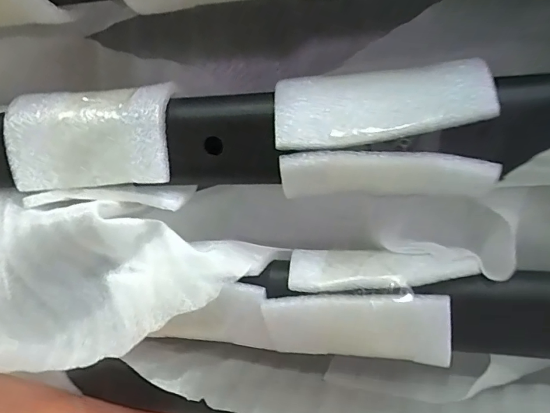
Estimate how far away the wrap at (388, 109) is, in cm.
16.7
